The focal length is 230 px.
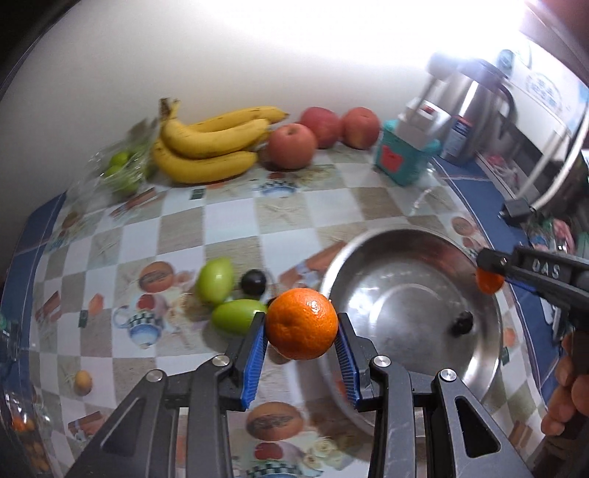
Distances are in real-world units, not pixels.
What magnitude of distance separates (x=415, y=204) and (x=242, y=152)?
0.273m

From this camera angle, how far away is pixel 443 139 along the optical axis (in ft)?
1.225

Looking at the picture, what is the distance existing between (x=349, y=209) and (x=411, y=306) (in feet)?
0.486

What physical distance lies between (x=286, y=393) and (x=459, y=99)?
23.28 inches

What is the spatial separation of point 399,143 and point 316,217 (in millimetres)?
172

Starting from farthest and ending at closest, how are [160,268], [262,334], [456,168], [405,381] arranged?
1. [456,168]
2. [160,268]
3. [262,334]
4. [405,381]

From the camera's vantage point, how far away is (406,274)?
0.249m

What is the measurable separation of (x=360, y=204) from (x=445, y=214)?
0.498ft

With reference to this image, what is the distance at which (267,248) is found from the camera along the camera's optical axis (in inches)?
10.04

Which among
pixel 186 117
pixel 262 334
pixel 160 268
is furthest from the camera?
pixel 186 117

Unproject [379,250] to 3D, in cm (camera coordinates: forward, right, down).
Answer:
(24.5, 9.2, -1.0)

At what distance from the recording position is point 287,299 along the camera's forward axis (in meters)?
0.103

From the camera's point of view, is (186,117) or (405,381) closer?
(405,381)

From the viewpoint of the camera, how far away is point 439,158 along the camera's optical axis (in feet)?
1.317

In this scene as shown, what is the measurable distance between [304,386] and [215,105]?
44.8 cm

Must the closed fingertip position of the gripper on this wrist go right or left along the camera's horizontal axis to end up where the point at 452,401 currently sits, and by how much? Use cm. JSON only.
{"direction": "right", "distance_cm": 5.0}

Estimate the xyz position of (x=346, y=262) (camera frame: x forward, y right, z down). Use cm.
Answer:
(21.9, 4.7, 0.3)

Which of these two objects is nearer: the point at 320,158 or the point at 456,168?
the point at 320,158

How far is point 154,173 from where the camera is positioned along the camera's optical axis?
32.0 centimetres

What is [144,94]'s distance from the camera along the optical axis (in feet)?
0.841

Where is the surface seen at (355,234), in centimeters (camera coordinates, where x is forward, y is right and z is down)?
(27.2, 7.0, -3.0)

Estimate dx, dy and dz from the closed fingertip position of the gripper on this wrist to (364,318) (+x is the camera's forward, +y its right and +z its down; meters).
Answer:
(0.092, 0.069, 0.027)

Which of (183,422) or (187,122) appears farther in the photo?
(187,122)

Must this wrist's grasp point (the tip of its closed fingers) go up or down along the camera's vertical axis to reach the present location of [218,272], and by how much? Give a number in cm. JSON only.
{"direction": "up", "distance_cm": 2.2}

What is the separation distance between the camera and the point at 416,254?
0.254m

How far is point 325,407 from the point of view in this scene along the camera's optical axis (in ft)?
0.581

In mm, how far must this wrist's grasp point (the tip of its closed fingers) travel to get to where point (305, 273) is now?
115
